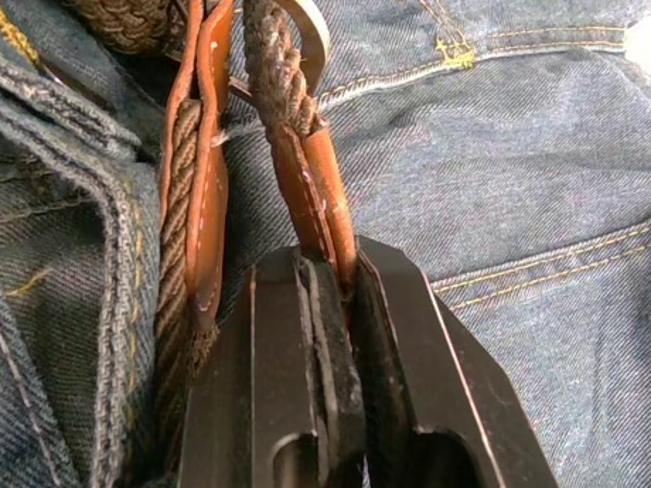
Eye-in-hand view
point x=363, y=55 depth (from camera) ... 6 in.
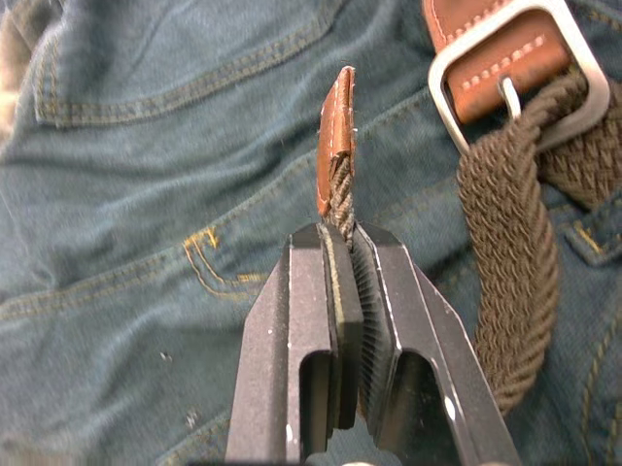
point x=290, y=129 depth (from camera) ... 6 in.
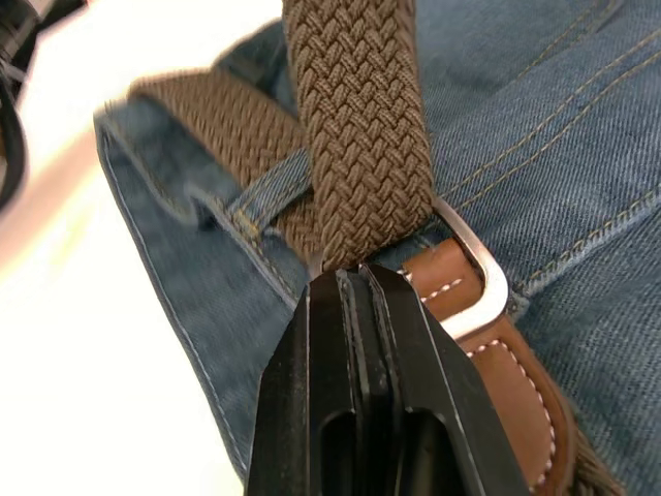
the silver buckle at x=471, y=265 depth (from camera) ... 4 in.
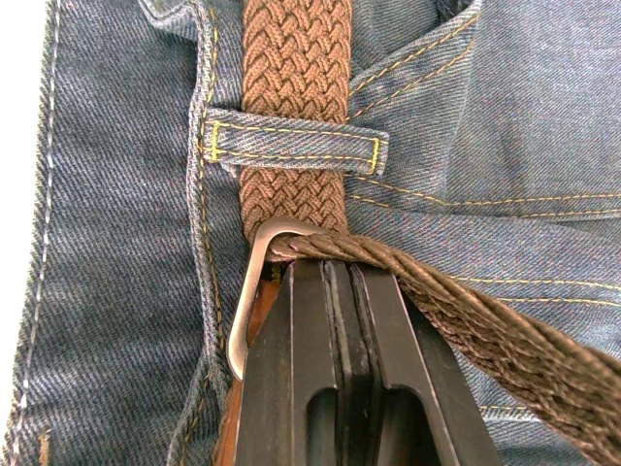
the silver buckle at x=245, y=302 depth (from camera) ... 3 in.
